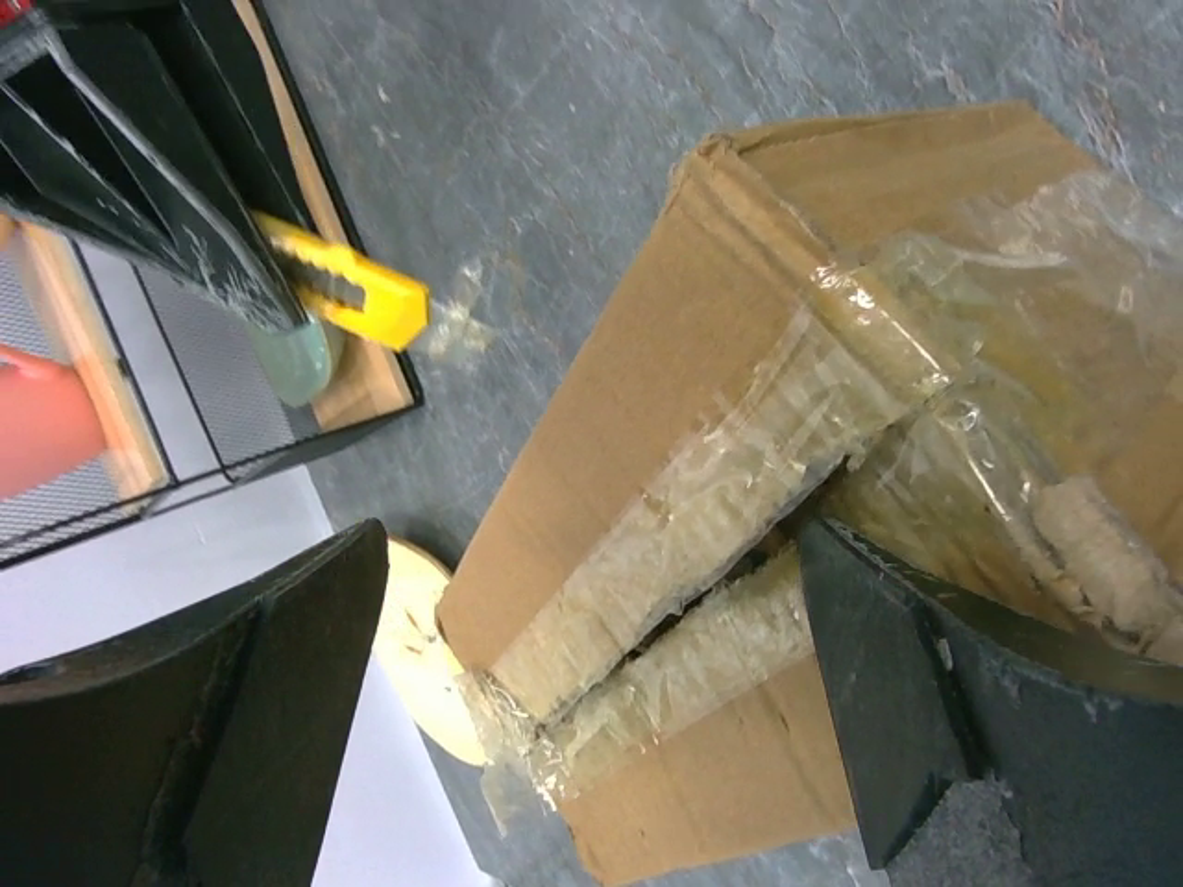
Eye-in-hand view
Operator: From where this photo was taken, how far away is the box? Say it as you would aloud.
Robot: Twelve centimetres.
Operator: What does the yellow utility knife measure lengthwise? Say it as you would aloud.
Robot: Four centimetres.
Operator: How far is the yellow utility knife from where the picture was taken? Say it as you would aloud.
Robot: Twenty centimetres.
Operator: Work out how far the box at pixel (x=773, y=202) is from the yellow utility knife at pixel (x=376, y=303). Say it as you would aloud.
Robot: Twelve centimetres.
